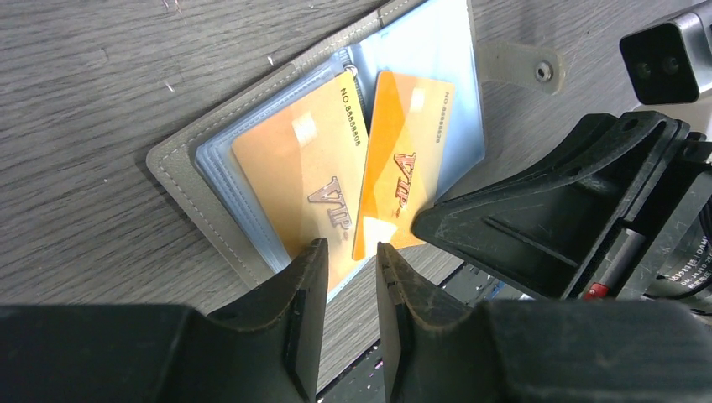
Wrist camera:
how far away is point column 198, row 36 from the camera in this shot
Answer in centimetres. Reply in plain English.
Point column 198, row 36 lies at roughly 10.9 centimetres from the camera.
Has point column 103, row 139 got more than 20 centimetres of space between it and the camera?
Nope
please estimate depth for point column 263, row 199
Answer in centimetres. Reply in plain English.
In camera coordinates, point column 263, row 199 has a depth of 13.4 centimetres.
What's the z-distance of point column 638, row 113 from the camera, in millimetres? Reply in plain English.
From the viewpoint of this photo, point column 638, row 113 is 168 millimetres away.
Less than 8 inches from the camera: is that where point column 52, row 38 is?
Yep
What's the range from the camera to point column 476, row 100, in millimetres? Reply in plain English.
Point column 476, row 100 is at a depth of 201 millimetres.
